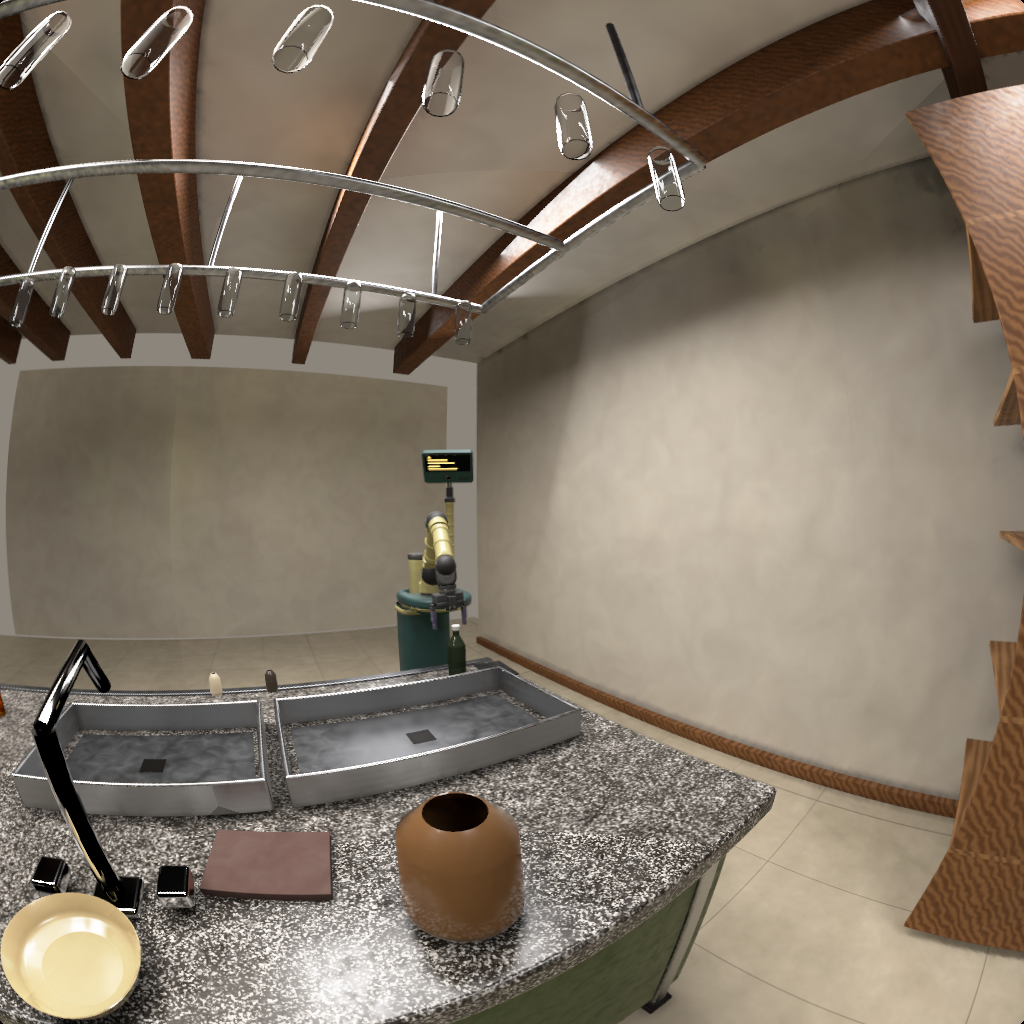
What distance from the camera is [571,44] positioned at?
105.2 centimetres

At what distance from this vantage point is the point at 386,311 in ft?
12.36

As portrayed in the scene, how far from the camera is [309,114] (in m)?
1.33

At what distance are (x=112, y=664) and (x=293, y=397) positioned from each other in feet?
13.52

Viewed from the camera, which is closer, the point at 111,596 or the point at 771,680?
the point at 771,680

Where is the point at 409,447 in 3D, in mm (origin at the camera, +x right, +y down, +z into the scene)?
(-1506, -948, 6226)

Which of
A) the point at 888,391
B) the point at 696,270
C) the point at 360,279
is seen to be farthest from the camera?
the point at 360,279

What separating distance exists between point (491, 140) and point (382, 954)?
2.92 meters

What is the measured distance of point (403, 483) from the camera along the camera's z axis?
6.17 metres

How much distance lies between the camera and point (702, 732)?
2.51 meters

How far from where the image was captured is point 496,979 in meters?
0.34

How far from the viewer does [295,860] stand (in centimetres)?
53.4

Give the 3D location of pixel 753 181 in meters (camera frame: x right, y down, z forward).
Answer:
(1.441, -1.972, 1.780)

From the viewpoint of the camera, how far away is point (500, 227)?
4.035ft

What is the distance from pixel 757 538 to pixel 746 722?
1199 millimetres

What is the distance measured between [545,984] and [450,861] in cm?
42.8

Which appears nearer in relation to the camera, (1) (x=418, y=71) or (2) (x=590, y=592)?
(1) (x=418, y=71)

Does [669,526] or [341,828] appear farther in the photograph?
[669,526]

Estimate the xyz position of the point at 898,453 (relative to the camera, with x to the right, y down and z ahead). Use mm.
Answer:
(1961, -297, 1579)

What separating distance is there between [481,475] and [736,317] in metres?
3.52

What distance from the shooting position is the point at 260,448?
5069mm

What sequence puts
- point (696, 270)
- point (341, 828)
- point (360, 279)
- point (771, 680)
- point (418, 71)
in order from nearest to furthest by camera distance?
point (341, 828) < point (418, 71) < point (771, 680) < point (696, 270) < point (360, 279)

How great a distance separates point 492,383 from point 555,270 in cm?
204.6
